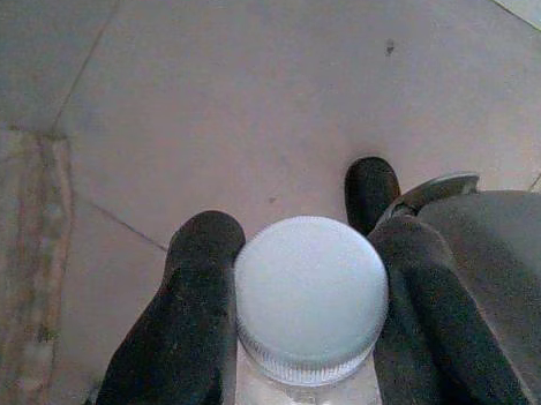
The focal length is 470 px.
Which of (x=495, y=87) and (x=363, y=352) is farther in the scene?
(x=495, y=87)

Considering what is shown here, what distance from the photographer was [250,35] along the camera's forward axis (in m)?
0.638

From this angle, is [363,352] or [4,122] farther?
[4,122]

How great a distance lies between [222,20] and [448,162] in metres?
0.360

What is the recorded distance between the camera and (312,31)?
63.2 cm

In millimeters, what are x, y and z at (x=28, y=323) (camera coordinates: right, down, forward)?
(-368, 184, 702)

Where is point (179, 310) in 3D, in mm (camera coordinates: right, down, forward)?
(-13, 16, 67)

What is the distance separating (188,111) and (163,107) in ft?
0.119

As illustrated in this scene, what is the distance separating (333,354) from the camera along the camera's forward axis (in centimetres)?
7.7

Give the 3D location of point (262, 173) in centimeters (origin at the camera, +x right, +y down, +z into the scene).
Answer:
(-1.1, -4.0, 66.1)

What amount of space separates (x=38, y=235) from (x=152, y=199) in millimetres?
180

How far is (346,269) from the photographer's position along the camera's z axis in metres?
0.082

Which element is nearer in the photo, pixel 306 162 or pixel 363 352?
pixel 363 352

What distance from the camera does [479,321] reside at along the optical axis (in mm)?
66

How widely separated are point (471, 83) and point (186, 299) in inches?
25.45

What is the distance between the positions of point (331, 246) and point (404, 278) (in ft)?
0.048

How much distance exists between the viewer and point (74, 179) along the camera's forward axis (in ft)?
2.241

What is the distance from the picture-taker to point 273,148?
0.655 m

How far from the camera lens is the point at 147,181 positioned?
676 mm

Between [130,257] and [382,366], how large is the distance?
2.159 ft

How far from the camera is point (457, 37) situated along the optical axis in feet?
2.036
